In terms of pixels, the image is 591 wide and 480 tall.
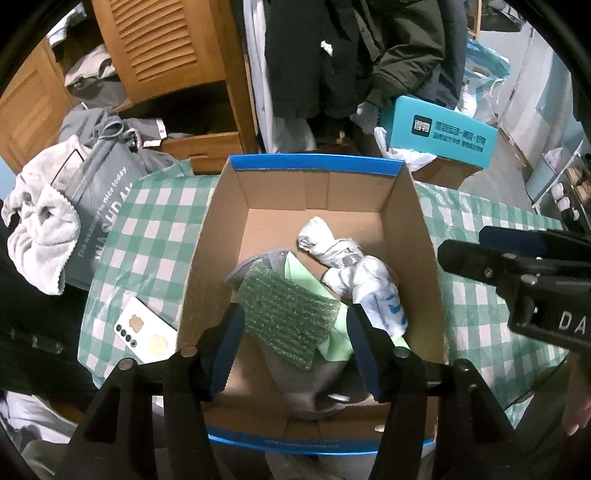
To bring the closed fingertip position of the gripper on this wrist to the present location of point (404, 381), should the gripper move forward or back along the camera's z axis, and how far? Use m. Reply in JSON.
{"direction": "back", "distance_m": 0.070}

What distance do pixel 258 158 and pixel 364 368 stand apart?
0.252 meters

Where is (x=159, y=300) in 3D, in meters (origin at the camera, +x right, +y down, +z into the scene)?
(-0.212, 0.081, 0.303)

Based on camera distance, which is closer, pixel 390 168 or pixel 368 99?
pixel 390 168

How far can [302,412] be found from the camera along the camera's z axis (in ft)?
0.683

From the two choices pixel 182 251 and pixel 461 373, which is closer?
pixel 461 373

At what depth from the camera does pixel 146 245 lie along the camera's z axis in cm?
34.3

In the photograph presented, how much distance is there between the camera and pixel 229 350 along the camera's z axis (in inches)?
3.38

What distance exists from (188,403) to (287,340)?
0.551ft

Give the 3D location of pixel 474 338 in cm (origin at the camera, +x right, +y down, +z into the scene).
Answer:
(27.0, 13.4, 23.9)

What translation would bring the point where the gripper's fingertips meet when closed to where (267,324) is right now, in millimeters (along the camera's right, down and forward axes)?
(-26, 39, 84)

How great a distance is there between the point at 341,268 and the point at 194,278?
0.166 m

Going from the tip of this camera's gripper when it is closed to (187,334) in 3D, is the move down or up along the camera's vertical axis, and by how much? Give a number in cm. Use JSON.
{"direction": "down", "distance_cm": 4.3}

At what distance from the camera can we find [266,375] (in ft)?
0.801

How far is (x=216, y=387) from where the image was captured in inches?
2.59

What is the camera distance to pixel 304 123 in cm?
71.7

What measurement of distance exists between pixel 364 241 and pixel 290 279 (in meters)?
0.135

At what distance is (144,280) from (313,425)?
0.328m

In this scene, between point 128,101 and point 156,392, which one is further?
point 128,101

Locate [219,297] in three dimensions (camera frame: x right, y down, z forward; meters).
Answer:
(-0.089, 0.058, 0.255)

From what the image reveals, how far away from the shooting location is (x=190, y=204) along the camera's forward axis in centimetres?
37.1

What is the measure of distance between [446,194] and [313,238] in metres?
0.271

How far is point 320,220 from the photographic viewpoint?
288 millimetres

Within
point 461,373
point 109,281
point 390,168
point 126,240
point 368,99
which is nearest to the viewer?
point 461,373

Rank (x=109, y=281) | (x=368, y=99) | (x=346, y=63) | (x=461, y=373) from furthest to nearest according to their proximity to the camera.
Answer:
1. (x=368, y=99)
2. (x=346, y=63)
3. (x=109, y=281)
4. (x=461, y=373)

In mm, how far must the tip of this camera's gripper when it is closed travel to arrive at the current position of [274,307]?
94

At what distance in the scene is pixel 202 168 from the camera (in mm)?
823
